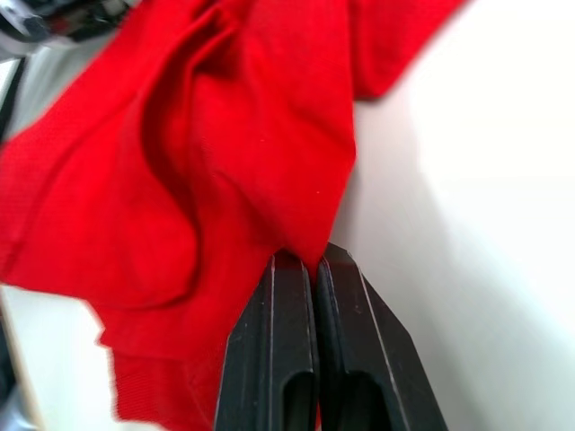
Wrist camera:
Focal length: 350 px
[request] Kindly provide the distance between point <474, 383> and the t-shirt at pixel <207, 161>.
[reply] 9.8 centimetres
[request] What's the z-distance of the t-shirt at pixel <207, 161> from the camera?
[reply] 11.8 centimetres
[request] Who's closer to the camera, point <349, 94> or point <243, 343>?
[reply] Point <243, 343>
[request] Tell me the distance between point <349, 94> and point <256, 160>.
[reply] 3.3 centimetres
[request] What's the range from the camera to point <474, 383>?
[reply] 8.0 centimetres
[request] whats closer to the camera point <150, 259> or point <256, 160>
[reply] Point <256, 160>
[request] Check if point <139, 380> is closer to camera than point <302, 158>. Write 1 for yes and 0 for no.
[reply] 0
